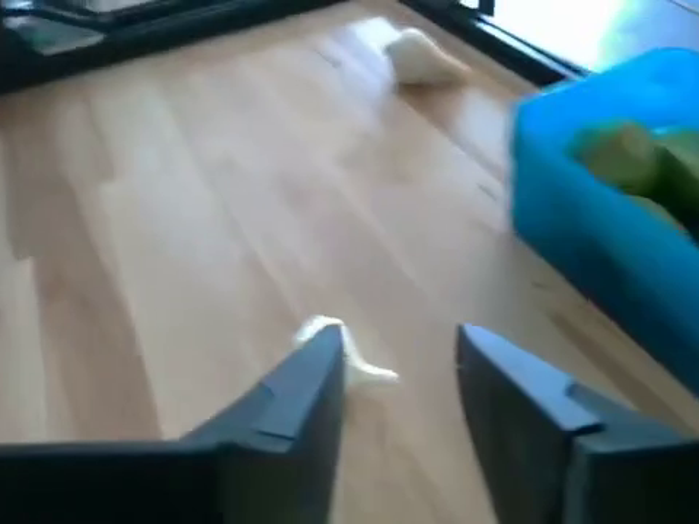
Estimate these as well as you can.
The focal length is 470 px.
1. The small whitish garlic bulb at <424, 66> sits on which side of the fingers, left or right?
right
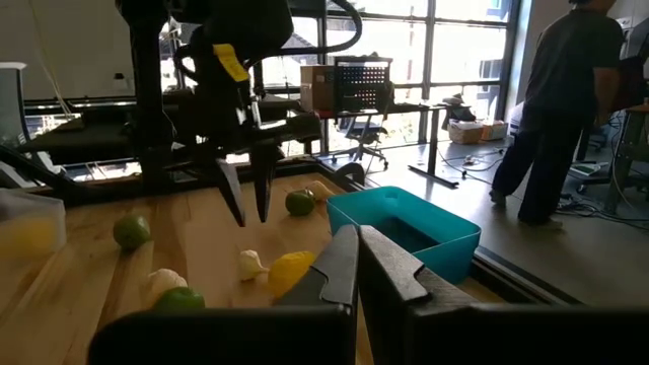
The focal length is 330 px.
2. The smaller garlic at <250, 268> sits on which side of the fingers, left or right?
left
